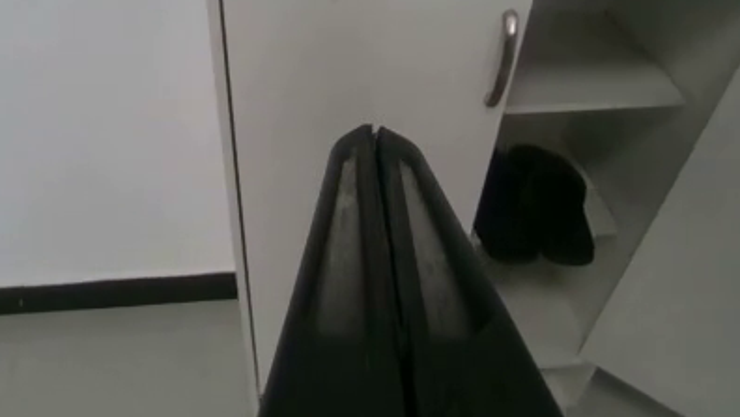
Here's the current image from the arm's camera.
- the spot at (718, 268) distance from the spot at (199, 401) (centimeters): 79
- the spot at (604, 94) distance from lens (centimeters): 71
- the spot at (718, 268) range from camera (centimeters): 76
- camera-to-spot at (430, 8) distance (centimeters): 48
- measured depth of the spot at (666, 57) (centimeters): 75
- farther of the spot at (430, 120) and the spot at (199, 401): spot at (199, 401)
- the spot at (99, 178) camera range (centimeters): 91
